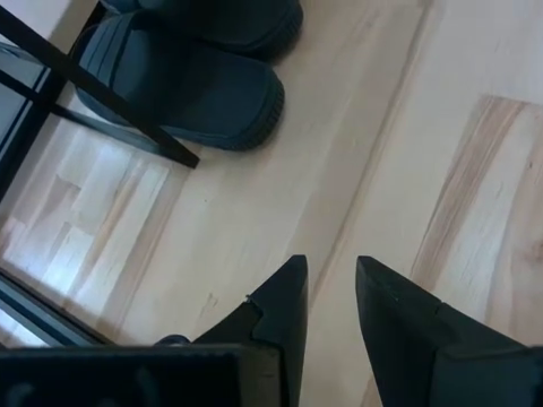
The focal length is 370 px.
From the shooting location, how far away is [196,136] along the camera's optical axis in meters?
0.297

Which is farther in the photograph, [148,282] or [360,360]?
[148,282]

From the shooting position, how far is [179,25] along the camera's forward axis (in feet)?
1.082

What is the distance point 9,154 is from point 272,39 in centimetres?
30.0

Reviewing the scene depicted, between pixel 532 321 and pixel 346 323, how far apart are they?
0.110 meters

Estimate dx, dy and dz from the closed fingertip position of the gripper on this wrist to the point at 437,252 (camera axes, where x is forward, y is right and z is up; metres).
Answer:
(0.123, 0.090, -0.012)

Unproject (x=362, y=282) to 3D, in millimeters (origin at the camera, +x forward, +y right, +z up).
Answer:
(92, 23, -20)

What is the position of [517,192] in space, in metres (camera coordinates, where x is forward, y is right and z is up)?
(0.222, 0.158, 0.007)

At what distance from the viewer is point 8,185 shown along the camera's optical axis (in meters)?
0.401

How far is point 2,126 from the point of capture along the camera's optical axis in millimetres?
414

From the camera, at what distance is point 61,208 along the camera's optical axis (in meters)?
0.364

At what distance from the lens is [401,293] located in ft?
0.252

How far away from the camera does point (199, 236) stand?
0.299m

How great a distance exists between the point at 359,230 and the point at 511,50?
0.168 m

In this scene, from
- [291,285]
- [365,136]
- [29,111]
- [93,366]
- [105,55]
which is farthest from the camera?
[29,111]

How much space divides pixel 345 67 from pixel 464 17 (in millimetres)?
95

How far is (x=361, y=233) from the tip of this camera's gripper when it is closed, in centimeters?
15.1

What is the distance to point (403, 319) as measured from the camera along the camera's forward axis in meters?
0.066

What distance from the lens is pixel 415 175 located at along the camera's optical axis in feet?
0.816

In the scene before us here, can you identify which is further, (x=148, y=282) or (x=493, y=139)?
(x=148, y=282)

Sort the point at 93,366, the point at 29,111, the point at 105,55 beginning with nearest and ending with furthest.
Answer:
the point at 93,366 < the point at 105,55 < the point at 29,111

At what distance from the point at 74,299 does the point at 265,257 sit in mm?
182

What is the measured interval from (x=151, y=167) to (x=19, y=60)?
23.8cm

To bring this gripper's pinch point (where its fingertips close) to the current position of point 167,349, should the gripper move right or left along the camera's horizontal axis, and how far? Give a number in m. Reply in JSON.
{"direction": "left", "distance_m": 0.028}

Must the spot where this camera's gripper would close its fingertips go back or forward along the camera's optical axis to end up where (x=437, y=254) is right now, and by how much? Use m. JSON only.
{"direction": "forward", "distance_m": 0.122}

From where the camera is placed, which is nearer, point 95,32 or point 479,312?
point 479,312

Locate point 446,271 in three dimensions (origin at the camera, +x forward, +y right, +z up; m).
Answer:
(0.226, 0.112, -0.044)
